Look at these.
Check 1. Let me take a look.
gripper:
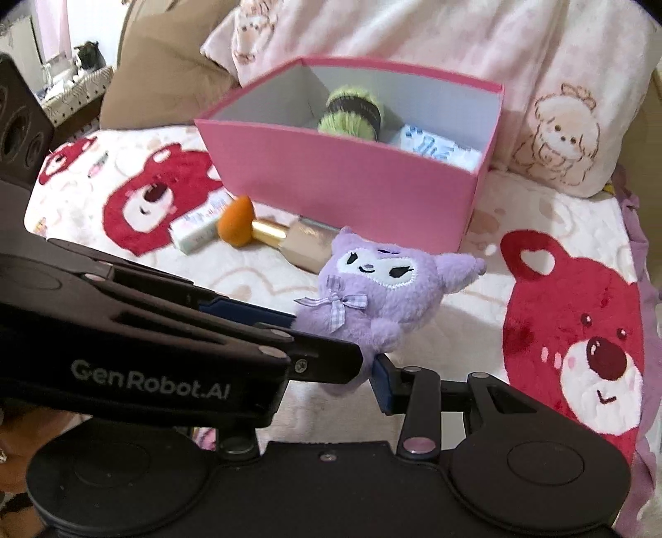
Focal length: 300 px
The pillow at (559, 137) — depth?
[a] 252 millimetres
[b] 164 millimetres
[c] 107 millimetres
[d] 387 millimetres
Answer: [a] 252 millimetres
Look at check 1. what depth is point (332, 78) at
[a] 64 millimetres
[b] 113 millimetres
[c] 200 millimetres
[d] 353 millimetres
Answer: [d] 353 millimetres
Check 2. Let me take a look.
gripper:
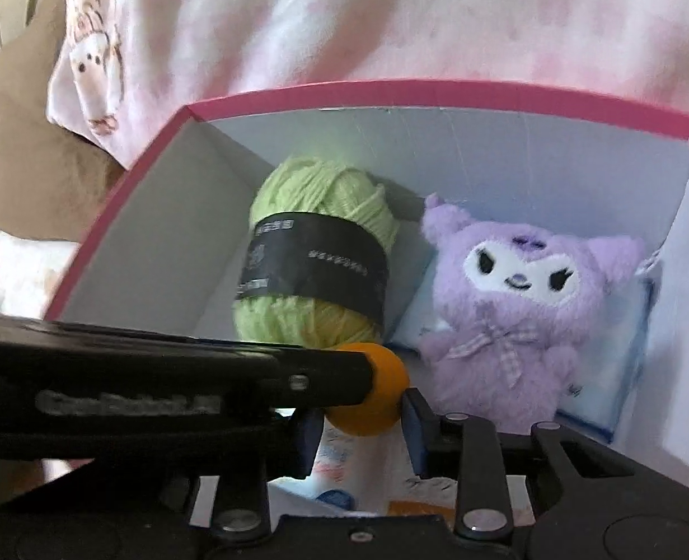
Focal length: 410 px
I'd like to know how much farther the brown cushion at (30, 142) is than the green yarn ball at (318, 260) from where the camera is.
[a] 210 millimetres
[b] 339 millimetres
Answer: [a] 210 millimetres
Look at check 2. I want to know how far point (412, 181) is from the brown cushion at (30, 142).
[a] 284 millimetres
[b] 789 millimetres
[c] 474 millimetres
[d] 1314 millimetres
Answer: [c] 474 millimetres
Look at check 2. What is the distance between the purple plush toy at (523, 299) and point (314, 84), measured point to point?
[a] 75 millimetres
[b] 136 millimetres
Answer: [b] 136 millimetres
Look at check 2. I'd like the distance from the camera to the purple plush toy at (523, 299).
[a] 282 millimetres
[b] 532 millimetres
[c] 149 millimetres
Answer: [c] 149 millimetres
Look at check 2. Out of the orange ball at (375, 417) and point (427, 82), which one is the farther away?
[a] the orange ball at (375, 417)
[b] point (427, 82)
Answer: [b] point (427, 82)
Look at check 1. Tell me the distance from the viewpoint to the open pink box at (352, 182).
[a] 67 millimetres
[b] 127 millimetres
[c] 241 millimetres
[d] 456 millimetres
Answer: [c] 241 millimetres
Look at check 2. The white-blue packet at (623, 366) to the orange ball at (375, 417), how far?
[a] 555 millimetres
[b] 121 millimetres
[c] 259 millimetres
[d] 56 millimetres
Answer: [b] 121 millimetres
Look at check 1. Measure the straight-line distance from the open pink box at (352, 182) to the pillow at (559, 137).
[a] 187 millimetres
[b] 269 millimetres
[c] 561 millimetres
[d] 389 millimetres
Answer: [b] 269 millimetres
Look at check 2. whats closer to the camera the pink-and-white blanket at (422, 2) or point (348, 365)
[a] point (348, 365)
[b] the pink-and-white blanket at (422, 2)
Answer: [a] point (348, 365)
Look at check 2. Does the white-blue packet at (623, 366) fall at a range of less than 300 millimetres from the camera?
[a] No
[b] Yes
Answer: [b] Yes
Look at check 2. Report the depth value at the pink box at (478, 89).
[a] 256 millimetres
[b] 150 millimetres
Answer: [b] 150 millimetres
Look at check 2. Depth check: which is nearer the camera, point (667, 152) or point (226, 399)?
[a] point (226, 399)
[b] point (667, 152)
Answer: [a] point (226, 399)
